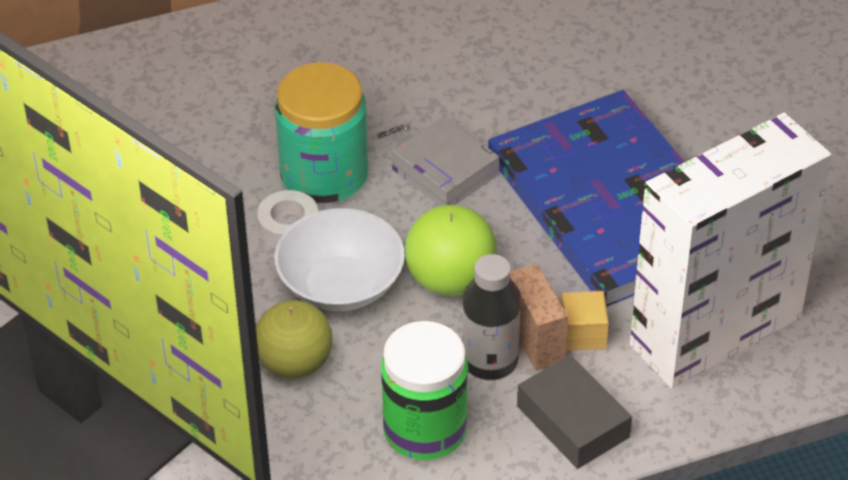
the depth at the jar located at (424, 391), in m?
1.7 meters.
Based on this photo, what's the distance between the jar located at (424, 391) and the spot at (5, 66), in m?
0.5 meters.
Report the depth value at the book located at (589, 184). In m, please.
2.0 meters.
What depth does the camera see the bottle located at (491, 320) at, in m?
1.8 meters.
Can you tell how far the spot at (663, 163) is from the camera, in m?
2.0 meters.
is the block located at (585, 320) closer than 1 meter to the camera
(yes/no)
No.
